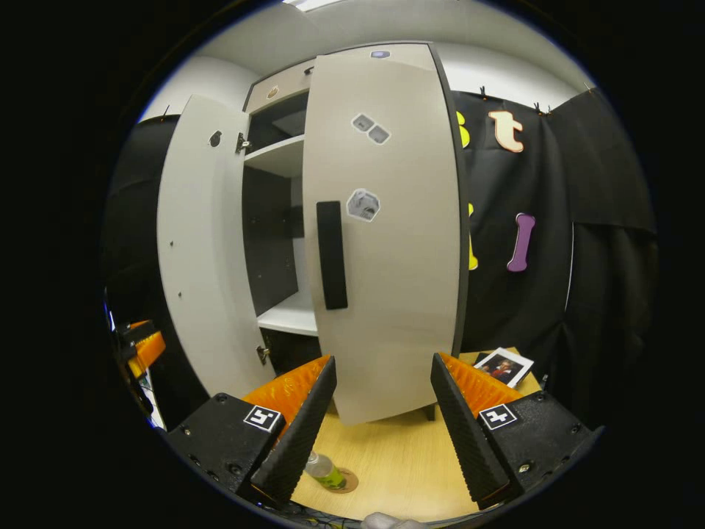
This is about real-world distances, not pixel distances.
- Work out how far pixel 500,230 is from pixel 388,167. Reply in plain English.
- Just about 773 millimetres.
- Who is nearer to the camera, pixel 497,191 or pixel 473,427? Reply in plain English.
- The closer one is pixel 473,427.
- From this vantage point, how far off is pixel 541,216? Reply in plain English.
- Depth: 730 millimetres.
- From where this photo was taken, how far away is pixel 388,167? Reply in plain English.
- Depth: 291 millimetres.
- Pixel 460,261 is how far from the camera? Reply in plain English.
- 349 millimetres, roughly.
